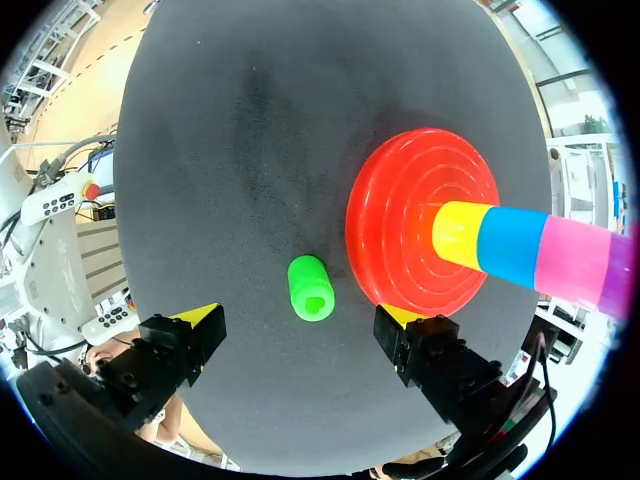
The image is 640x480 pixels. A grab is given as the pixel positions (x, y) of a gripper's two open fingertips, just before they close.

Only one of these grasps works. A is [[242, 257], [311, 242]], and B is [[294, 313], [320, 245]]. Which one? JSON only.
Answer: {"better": "B", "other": "slips"}

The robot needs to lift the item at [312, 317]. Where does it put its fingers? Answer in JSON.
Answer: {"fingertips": [[275, 288], [341, 273]]}

